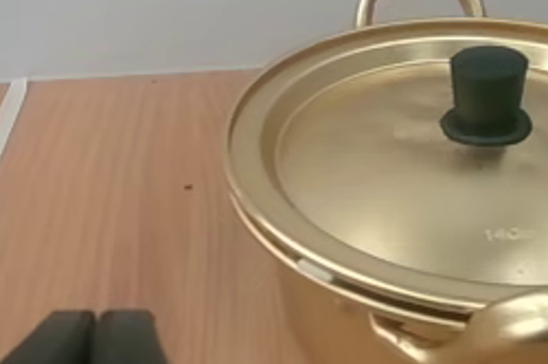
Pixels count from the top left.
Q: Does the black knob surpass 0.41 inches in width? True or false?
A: True
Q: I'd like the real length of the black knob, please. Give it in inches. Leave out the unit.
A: 1.2
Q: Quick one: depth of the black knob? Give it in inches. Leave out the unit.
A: 10.2
